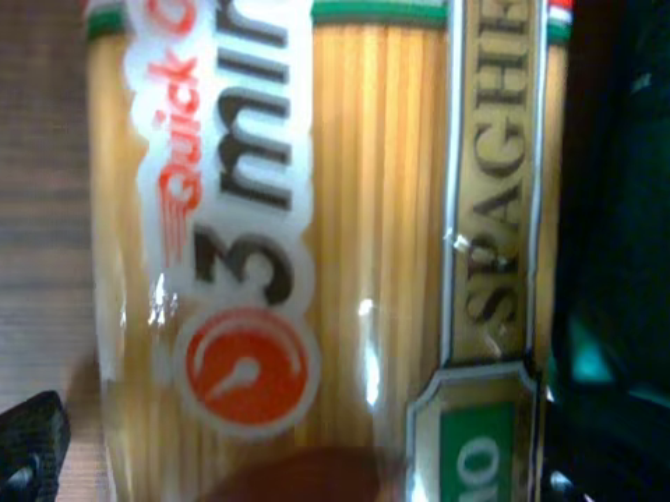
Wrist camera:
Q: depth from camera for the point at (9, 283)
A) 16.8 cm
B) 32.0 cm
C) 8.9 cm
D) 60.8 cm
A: C
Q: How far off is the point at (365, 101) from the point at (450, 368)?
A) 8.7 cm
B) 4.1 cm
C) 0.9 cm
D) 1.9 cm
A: B
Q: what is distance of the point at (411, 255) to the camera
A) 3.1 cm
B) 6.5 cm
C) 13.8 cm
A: B
